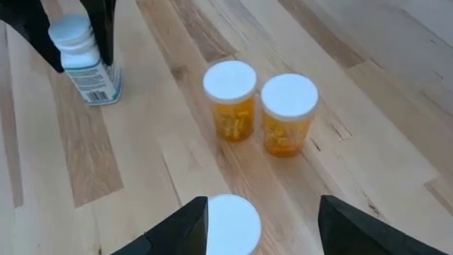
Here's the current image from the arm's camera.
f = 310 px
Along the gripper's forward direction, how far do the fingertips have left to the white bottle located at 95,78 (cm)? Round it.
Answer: Around 22 centimetres forward.
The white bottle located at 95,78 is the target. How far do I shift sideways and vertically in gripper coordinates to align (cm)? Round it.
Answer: Go 15 centimetres left and 2 centimetres up.
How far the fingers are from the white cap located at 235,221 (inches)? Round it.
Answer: About 3 inches.
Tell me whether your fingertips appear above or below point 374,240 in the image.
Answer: The fingertips appear above point 374,240 in the image.
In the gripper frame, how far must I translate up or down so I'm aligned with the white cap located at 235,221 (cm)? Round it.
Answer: The gripper should go 5 centimetres down.
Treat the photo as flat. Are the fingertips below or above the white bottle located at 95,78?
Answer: The fingertips appear below the white bottle located at 95,78 in the photo.
